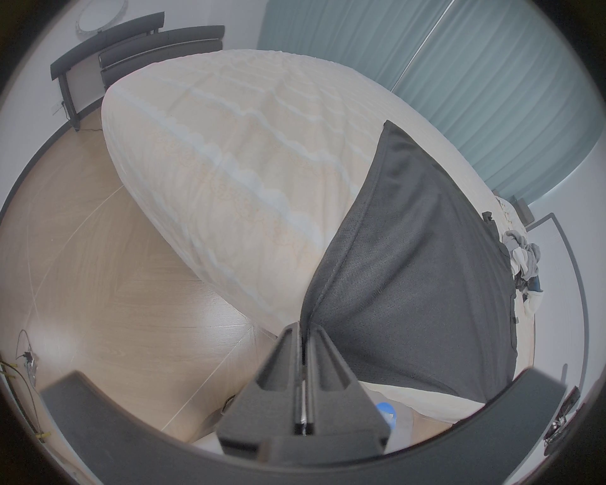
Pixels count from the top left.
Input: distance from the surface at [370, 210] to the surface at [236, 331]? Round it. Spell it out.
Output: Forty-eight centimetres.
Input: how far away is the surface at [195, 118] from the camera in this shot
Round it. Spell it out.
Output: Fourteen centimetres.
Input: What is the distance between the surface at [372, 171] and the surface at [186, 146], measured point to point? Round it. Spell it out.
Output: Twenty-one centimetres.
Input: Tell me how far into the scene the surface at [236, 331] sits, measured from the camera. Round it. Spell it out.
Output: Forty-three centimetres.
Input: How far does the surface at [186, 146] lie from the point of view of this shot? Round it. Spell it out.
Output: Twelve centimetres.
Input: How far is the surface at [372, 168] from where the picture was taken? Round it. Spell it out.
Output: Nineteen centimetres.
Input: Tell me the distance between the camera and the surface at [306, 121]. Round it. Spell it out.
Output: Nineteen centimetres.
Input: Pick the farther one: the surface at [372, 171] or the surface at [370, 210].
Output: The surface at [372, 171].
